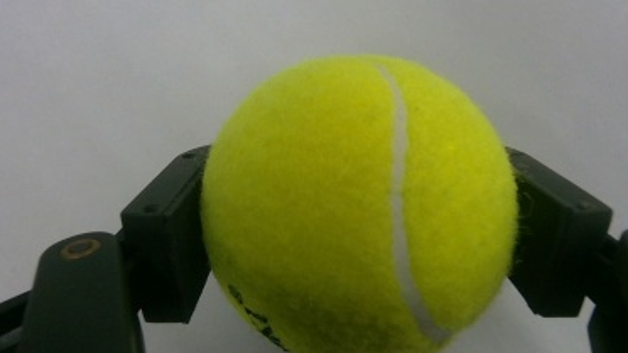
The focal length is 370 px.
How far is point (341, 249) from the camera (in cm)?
6.1
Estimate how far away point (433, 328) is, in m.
0.065
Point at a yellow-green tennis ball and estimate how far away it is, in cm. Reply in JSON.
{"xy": [358, 210], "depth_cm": 6.1}
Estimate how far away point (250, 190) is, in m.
0.067
